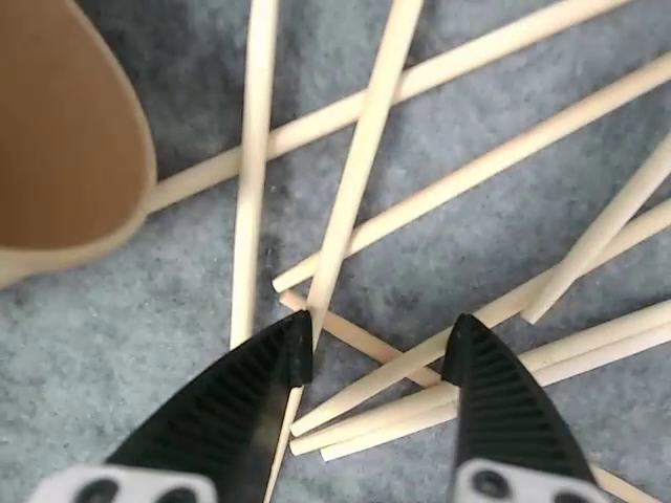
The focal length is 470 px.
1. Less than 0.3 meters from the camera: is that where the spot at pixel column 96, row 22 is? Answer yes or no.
Yes.
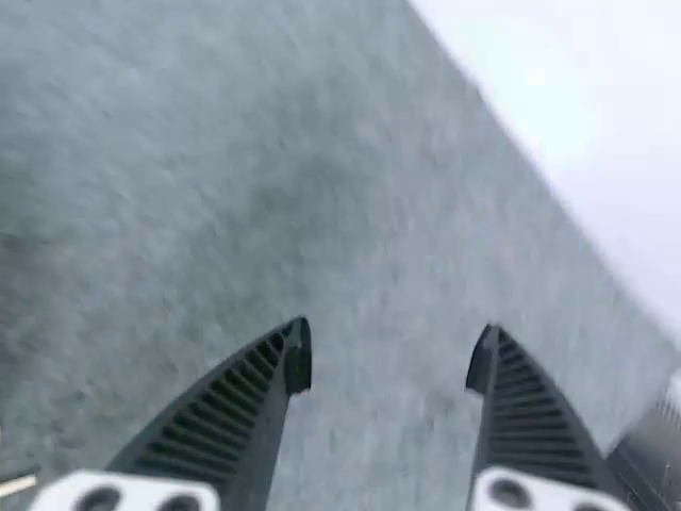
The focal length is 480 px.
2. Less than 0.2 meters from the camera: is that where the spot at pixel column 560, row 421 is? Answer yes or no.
Yes.
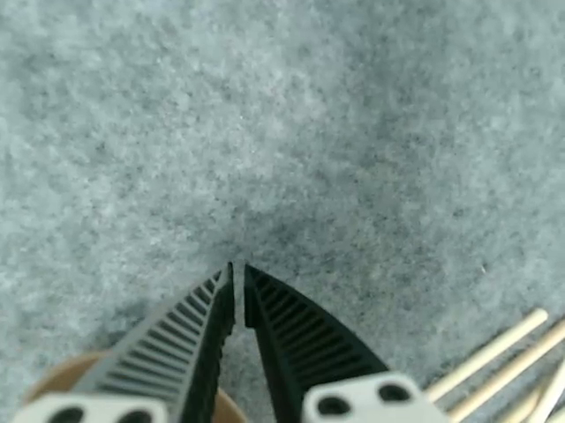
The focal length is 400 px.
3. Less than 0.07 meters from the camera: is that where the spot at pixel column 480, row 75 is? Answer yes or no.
No.
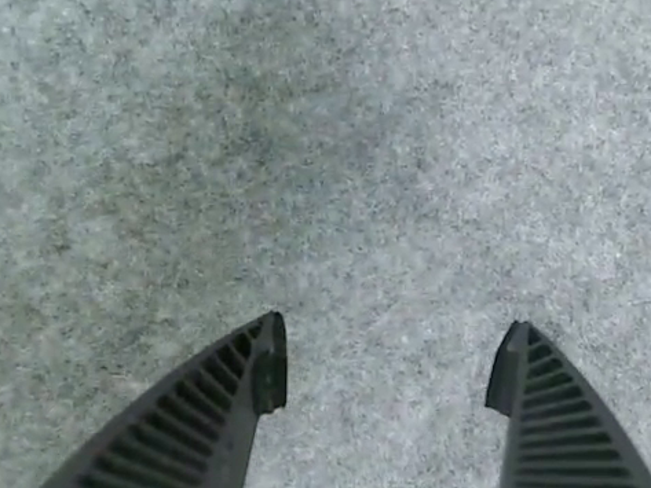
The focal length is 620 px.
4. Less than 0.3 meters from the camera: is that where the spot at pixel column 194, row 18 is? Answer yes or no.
Yes.
